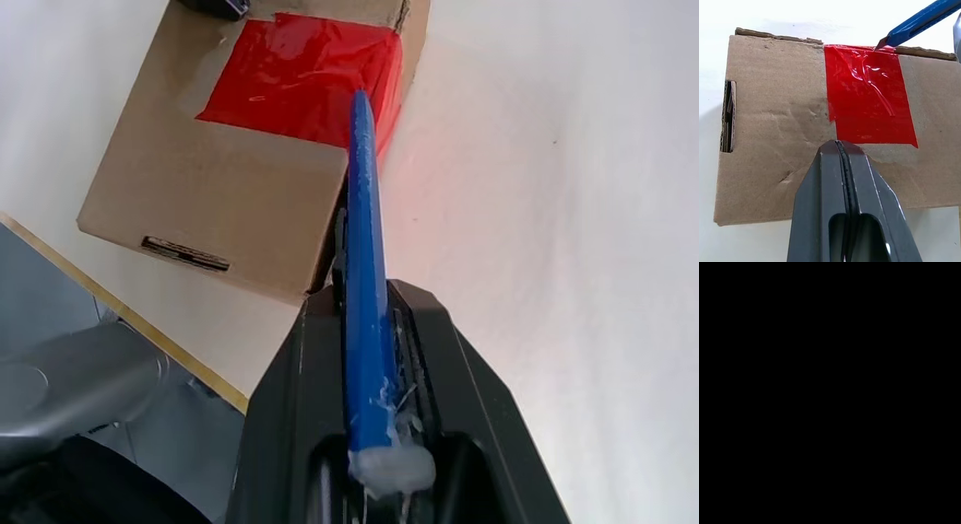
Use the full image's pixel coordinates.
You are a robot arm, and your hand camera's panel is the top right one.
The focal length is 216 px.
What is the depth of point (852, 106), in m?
0.121
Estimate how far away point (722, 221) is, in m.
0.083
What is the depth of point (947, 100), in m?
0.136
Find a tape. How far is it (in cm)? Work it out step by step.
Position in the image: (869, 95)
Edges: (867, 47), (874, 143)
Apparent size = √((874 - 867)² + (143 - 47)²) = 96 px
True size ≈ 5.6 cm
Distance from the camera = focal length × true size / apparent size = 216 × 5.6 / 96 = 12.6 cm
